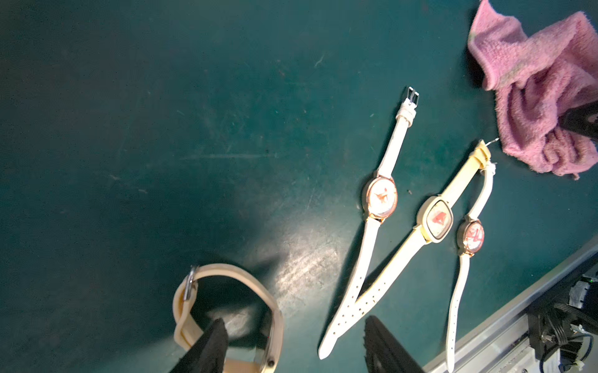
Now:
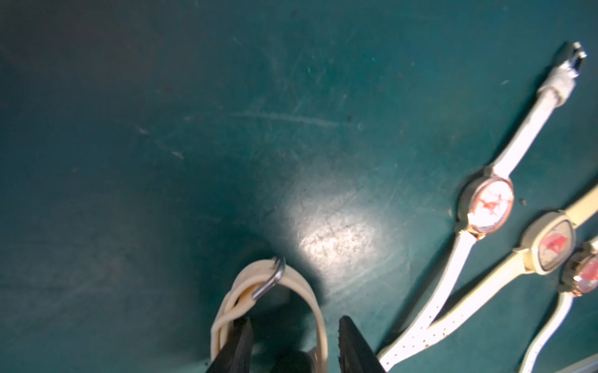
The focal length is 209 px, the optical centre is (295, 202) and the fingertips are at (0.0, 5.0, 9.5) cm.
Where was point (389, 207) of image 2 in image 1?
[310, 208]
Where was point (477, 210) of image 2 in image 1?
[372, 201]
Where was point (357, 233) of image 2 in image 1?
[289, 232]
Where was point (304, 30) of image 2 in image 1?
[226, 100]
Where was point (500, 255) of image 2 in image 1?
[405, 233]
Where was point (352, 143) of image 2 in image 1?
[273, 167]
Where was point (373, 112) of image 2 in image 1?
[284, 144]
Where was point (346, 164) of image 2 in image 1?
[271, 182]
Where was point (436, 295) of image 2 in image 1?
[358, 269]
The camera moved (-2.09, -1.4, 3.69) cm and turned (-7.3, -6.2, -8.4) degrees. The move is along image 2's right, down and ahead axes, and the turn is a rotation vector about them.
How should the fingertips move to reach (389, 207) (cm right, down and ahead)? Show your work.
Same point in image 1: (310, 208)
Lens distortion: small
With the camera's turn undone = (310, 208) rotated by (7.3, 6.2, 8.4) degrees = (334, 185)
Disparity in x = 334 - 389 = -55 px
Pixels from centre = 334 - 295 = 39 px
Depth = (focal length × move right - pixels from centre × move ahead) / disparity = (209 × (-2.09) - 39 × 3.69) / (-55) = (-436.81 - 143.91) / (-55) = -580.72 / (-55) = 10.6 cm
Right of the camera = (x - centre x) × depth / focal length = (389 - 295) × 10.6 / 209 = 4.8 cm
Down from the camera = (y - centre y) × depth / focal length = (207 - 202) × 10.6 / 209 = 0.3 cm
From the fingertips = (right, down, depth) - fingertips = (4.8, 0.3, 10.6) - (0.0, 5.0, 9.5) = (4.8, -4.7, 1.1) cm
Is that point where the fingertips would close? no
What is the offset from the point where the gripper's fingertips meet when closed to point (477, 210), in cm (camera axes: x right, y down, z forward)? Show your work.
Same point in image 1: (372, 201)
Lens distortion: small
With the camera's turn undone = (372, 201) rotated by (7.3, 6.2, 8.4) degrees = (401, 187)
Disparity in x = 401 - 477 = -76 px
Pixels from centre = 401 - 295 = 106 px
Depth = (focal length × move right - pixels from centre × move ahead) / disparity = (209 × (-2.09) - 106 × 3.69) / (-76) = (-436.81 - 391.14) / (-76) = -827.95 / (-76) = 10.9 cm
Right of the camera = (x - centre x) × depth / focal length = (477 - 295) × 10.9 / 209 = 9.5 cm
Down from the camera = (y - centre y) × depth / focal length = (210 - 202) × 10.9 / 209 = 0.4 cm
From the fingertips = (right, down, depth) - fingertips = (9.5, 0.4, 10.9) - (0.0, 5.0, 9.5) = (9.5, -4.6, 1.4) cm
Is that point where the fingertips would close? no
